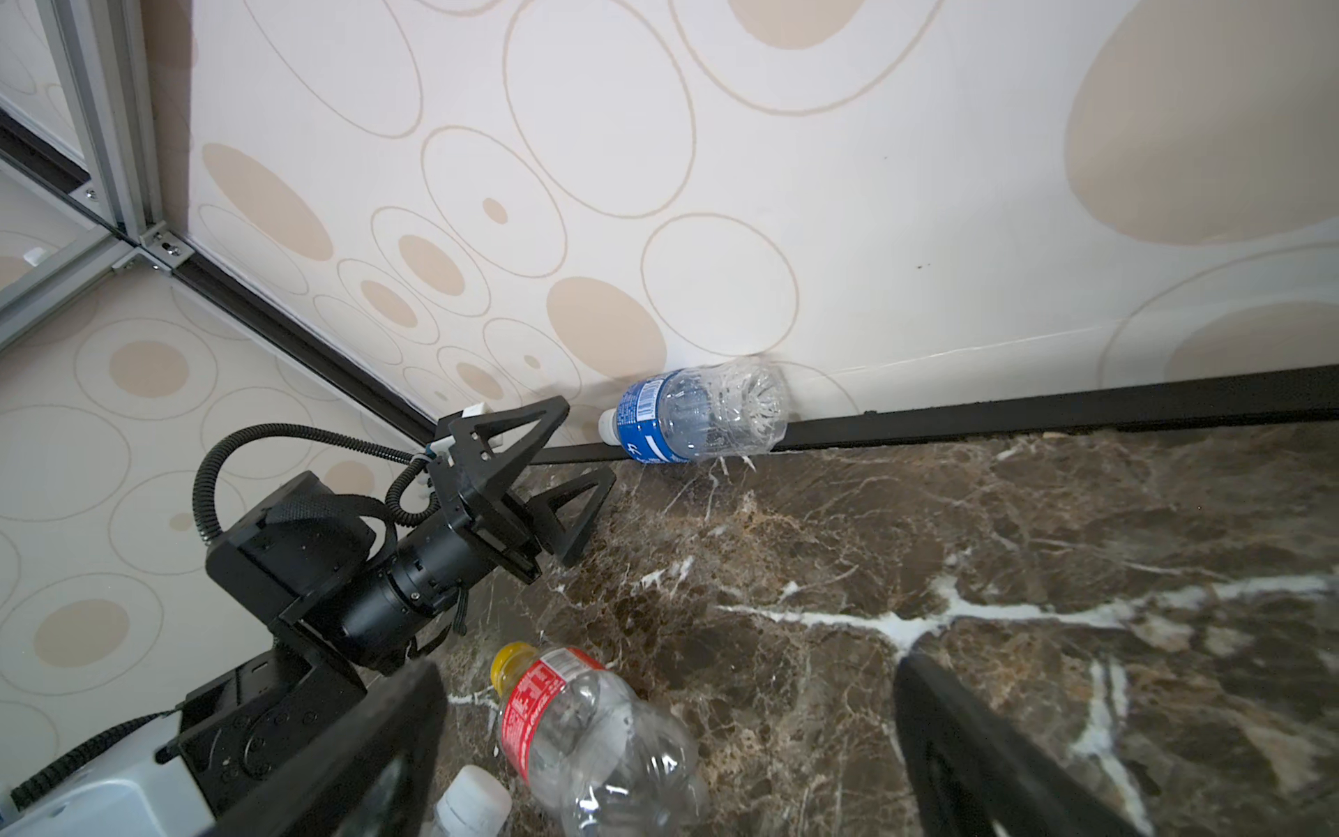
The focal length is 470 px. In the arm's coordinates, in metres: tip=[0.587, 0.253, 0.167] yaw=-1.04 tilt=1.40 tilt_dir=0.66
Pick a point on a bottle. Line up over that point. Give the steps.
Bottle: at (699, 424)
Going straight down, the gripper lands at: (907, 834)
Error right in the picture ≈ -0.050 m
Error up in the picture ≈ 0.217 m
Picture right, in the arm's axes = (cos(yaw), sin(yaw)) = (cos(-1.04), sin(-1.04)) = (0.506, -0.862)
Picture up, in the arm's axes = (-sin(yaw), cos(yaw)) = (0.862, 0.506)
Move = error right × picture right + error up × picture up = -0.050 × (0.506, -0.862) + 0.217 × (0.862, 0.506) = (0.162, 0.153) m
New position = tip + move = (0.587, 0.253) + (0.162, 0.153) = (0.749, 0.406) m
Length of the move = √(0.162² + 0.153²) = 0.223 m
Lined up before the move (within 0.02 m)? 0.223 ≥ 0.02, so no
